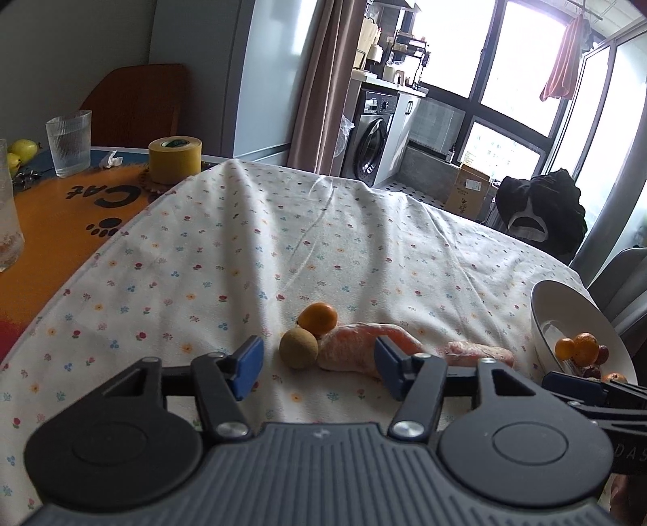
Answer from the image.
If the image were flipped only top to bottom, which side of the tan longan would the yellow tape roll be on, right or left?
left
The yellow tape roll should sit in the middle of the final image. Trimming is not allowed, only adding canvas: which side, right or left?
left
